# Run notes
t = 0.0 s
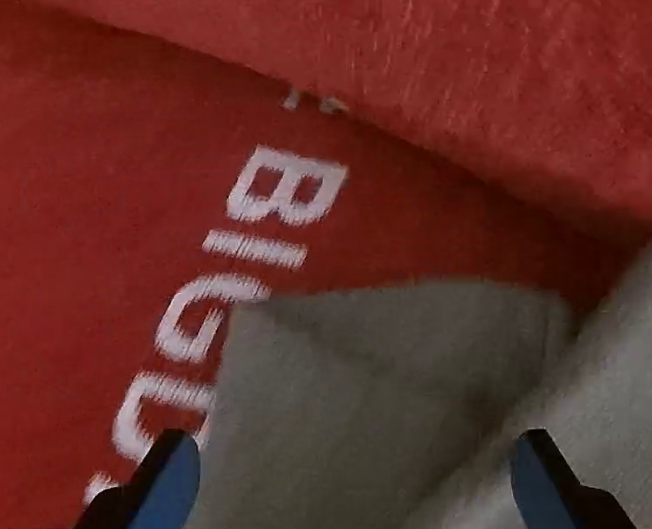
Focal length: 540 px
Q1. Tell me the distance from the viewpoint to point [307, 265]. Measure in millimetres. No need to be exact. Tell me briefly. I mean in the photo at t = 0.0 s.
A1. Estimated at 208 mm.

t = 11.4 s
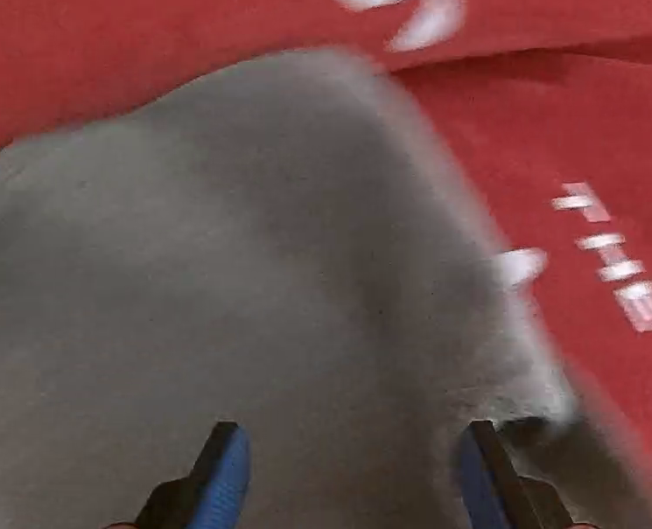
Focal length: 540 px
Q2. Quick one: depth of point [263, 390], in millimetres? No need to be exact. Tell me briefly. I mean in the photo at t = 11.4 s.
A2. Close to 179 mm.

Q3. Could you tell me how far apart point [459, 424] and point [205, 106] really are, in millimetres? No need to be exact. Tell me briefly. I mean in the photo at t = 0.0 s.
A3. Roughly 166 mm.

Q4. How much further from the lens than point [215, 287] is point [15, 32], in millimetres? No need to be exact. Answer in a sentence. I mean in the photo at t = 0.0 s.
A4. My estimate is 33 mm.

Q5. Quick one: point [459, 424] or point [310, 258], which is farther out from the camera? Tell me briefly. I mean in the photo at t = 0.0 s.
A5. Looks like point [310, 258].

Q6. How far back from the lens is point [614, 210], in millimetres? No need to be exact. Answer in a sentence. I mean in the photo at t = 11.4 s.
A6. It's about 288 mm away.

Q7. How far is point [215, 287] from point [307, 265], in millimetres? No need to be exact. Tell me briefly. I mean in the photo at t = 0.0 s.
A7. About 36 mm, straight-line.

